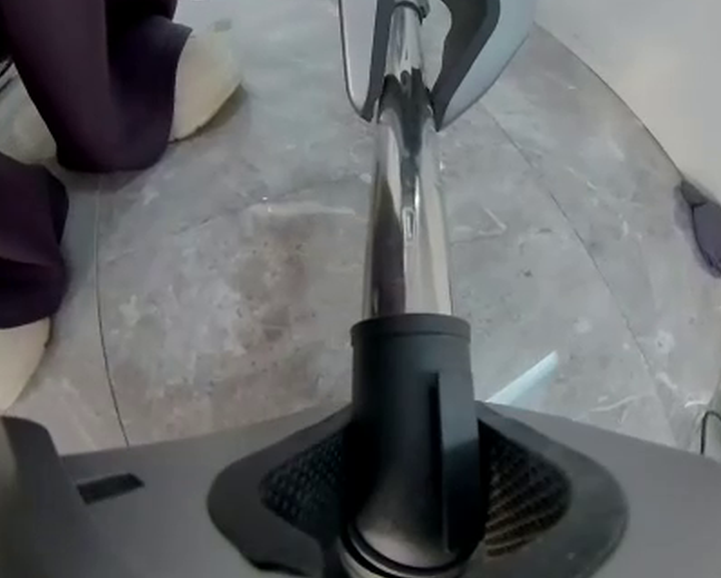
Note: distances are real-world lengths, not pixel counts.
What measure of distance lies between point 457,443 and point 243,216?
0.637ft

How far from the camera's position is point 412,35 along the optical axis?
0.133 meters

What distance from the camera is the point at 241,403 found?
0.528ft

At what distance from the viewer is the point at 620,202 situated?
0.754 ft

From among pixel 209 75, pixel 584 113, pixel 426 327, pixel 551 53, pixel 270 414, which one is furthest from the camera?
pixel 551 53

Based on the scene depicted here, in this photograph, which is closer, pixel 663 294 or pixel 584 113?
pixel 663 294

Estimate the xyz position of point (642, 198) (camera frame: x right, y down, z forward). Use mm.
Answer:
(377, -119, 237)

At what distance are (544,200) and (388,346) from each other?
23.6 cm

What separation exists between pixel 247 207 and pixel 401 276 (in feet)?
0.499

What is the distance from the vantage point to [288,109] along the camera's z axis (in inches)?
9.08

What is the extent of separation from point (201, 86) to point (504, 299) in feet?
0.991

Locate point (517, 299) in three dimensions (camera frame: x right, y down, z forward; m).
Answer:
(0.119, 0.010, 0.187)

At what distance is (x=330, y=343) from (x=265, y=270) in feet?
0.214

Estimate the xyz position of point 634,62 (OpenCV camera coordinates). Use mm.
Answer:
(511, -442, 255)

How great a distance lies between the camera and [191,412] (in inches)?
6.19

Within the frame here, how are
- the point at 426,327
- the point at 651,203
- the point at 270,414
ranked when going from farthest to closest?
the point at 651,203
the point at 270,414
the point at 426,327

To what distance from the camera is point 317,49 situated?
0.267 meters

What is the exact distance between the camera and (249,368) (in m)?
0.167

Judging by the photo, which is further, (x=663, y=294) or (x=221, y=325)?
(x=663, y=294)

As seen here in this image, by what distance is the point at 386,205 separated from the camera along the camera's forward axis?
3.99 inches

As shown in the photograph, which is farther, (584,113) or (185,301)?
(584,113)

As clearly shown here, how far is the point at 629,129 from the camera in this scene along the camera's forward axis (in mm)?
289

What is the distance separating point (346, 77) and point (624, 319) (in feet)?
0.988
